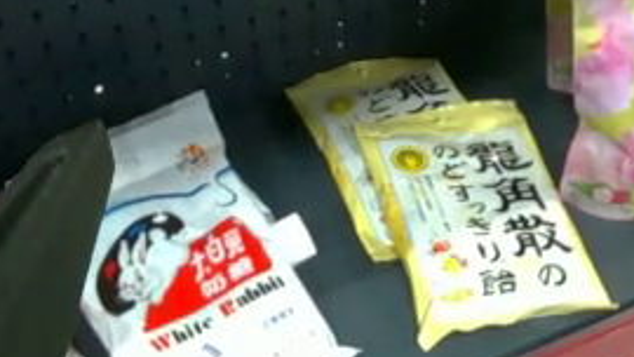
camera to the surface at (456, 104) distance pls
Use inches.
Looks like 23.6 inches.

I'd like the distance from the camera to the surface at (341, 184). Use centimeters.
56.3 centimeters, roughly.

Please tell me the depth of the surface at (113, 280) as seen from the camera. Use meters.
The depth is 0.465 meters.

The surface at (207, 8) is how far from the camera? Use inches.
Estimated at 22.3 inches.

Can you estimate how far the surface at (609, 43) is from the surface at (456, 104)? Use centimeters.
15.4 centimeters

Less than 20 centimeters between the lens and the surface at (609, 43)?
no

